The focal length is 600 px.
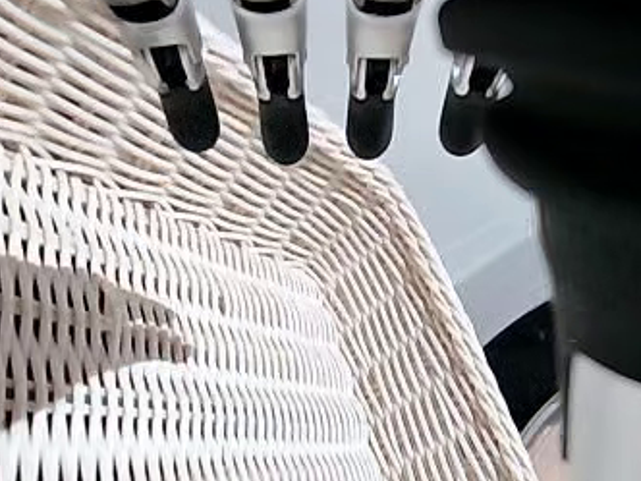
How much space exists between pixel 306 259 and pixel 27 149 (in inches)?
5.56

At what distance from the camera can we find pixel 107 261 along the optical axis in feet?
0.617

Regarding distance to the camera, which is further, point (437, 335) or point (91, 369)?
point (437, 335)

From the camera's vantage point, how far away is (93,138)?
198mm

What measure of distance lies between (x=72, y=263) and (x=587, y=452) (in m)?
0.150

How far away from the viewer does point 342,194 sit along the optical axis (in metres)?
0.282

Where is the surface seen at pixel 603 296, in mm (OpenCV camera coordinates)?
(29, 6, 62)

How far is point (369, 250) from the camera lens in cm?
29.9

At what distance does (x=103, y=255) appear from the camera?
0.188 metres

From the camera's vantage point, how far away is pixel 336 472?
0.740ft

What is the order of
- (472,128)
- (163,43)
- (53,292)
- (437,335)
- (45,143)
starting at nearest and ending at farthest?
(163,43) < (472,128) < (53,292) < (45,143) < (437,335)

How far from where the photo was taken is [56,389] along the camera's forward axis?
147mm

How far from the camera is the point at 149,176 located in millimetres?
218

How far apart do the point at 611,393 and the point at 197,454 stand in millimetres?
137

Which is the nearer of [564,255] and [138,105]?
[564,255]

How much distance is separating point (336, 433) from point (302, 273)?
8.3 centimetres

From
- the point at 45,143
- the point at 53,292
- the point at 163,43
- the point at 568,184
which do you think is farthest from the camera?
the point at 45,143

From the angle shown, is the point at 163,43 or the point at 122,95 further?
the point at 122,95

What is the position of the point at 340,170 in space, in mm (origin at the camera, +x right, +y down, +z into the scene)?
(9, -30, 271)

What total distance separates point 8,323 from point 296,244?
0.514 ft

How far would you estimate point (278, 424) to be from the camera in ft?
0.698

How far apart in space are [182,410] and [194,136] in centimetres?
8.6

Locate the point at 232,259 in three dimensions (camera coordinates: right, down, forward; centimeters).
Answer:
(-3.6, 0.8, 24.8)
